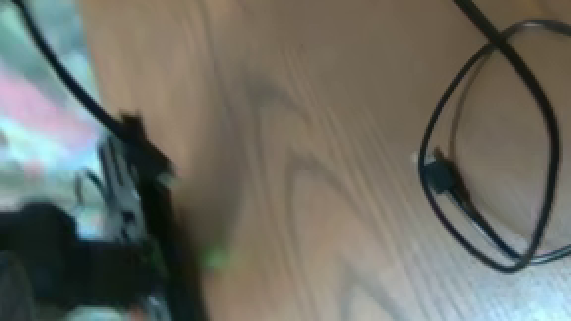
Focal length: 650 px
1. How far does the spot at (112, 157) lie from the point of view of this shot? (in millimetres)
It's roughly 750mm from the lens.
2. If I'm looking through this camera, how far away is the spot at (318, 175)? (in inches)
20in.
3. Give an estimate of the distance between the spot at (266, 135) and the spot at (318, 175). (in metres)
I'd say 0.08m.
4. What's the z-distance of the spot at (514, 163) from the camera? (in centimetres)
I'd say 38cm.
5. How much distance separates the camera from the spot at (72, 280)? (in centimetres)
Close to 57cm.
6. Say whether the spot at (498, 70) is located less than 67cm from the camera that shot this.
Yep
